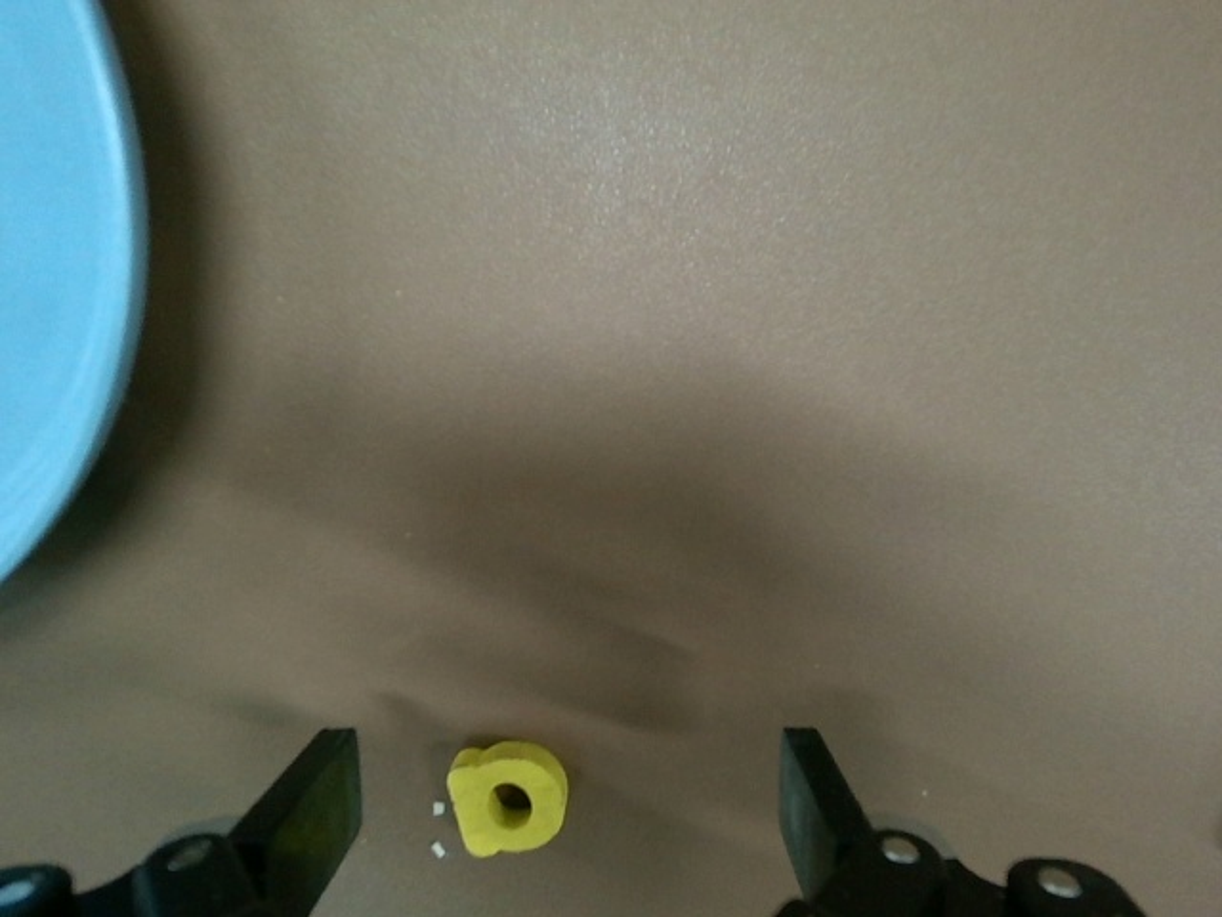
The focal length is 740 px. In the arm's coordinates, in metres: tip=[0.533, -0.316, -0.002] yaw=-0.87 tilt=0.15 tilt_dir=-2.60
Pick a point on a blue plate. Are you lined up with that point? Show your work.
Blue plate: at (69, 153)
Where the gripper would land: (572, 731)
Error right in the image: about -0.086 m
Error up in the image: about 0.123 m
Image right, in the arm's axes = (cos(yaw), sin(yaw)) = (cos(-0.87), sin(-0.87)) = (0.645, -0.764)
Image up, in the arm's axes = (-sin(yaw), cos(yaw)) = (0.764, 0.645)
Move = error right * image right + error up * image up = -0.086 * (0.645, -0.764) + 0.123 * (0.764, 0.645) = (0.039, 0.145) m
New position = tip + move = (0.533, -0.316) + (0.039, 0.145) = (0.572, -0.171) m
Distance to move = sqrt(0.039^2 + 0.145^2) = 0.150 m
Lined up (within 0.02 m)? 0.150 >= 0.02, so no
